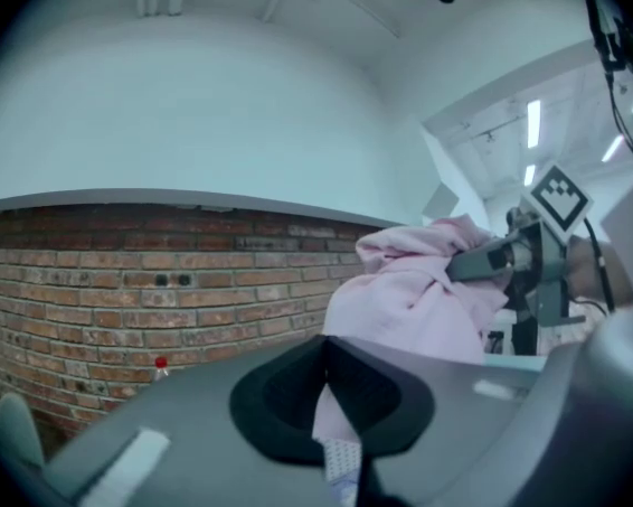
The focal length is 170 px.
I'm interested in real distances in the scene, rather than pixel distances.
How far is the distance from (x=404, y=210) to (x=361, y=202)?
348 millimetres

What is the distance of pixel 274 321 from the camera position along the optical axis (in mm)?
556

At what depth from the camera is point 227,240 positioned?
0.52m

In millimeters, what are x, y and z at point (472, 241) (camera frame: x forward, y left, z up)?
(140, -167, 13)

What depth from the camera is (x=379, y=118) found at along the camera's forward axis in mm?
961

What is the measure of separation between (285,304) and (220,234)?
330 millimetres

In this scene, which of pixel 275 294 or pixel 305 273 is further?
pixel 305 273

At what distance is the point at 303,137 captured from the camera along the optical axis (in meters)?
0.58

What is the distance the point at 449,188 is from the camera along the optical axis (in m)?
0.79

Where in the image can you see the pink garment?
[409,291]

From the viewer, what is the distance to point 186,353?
39.6 centimetres

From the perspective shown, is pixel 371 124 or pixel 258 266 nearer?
pixel 258 266

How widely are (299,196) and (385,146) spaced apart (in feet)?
2.55

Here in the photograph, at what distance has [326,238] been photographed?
722 mm

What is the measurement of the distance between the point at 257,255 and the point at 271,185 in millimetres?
240

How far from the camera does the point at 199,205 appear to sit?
19.19 inches

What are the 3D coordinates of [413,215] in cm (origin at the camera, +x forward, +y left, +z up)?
(88.4, -56.2, 22.3)

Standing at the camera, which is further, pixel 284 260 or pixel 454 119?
pixel 454 119
